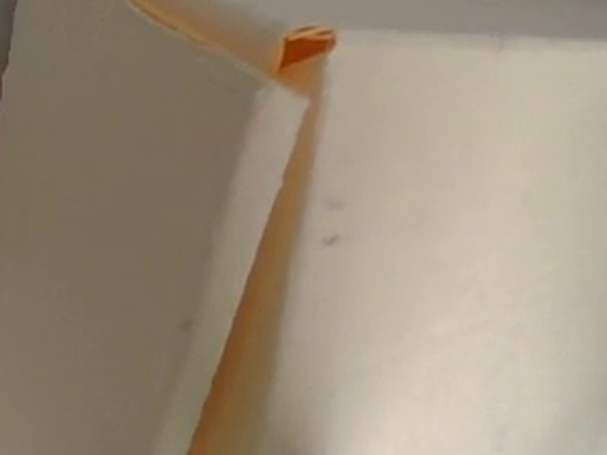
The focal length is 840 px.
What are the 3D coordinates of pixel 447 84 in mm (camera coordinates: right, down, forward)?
(14, -14, 84)

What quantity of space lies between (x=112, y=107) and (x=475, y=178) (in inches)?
1.60

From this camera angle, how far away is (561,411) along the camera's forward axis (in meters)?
0.15

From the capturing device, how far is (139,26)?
0.07 m

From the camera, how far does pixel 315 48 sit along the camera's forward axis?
0.07 metres

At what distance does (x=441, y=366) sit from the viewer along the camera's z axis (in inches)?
4.14

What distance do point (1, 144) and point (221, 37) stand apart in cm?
3.8

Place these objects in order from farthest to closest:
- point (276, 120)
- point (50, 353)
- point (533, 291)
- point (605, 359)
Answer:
point (605, 359), point (533, 291), point (50, 353), point (276, 120)

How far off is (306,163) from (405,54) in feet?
0.05

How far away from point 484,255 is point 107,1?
2.09 inches

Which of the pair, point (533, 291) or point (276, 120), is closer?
point (276, 120)

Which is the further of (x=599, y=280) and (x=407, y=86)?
(x=599, y=280)

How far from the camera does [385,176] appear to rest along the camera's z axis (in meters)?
0.08

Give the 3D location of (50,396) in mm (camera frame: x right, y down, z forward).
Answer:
(-29, 19, 93)

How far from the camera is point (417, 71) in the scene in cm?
8.0

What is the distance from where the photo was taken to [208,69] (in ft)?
0.23

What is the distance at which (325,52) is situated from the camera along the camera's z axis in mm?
70

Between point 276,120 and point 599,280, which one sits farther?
point 599,280

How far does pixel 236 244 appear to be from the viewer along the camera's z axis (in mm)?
73

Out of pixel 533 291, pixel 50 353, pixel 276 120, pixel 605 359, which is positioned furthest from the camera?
pixel 605 359

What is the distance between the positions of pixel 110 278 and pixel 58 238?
1.0 centimetres

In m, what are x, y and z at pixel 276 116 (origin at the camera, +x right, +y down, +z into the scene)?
(-0.002, -0.009, 0.068)

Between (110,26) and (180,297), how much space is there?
2.6 cm
